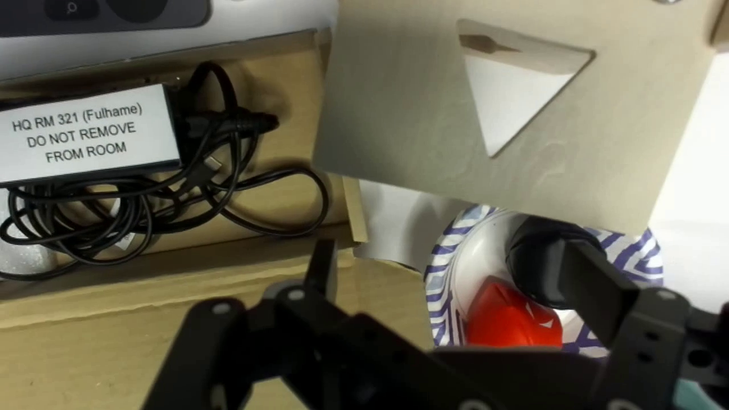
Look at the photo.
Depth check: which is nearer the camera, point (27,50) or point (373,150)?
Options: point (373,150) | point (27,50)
point (373,150)
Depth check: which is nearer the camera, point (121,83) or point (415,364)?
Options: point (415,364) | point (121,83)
point (415,364)
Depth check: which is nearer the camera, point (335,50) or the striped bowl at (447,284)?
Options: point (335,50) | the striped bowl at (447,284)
point (335,50)
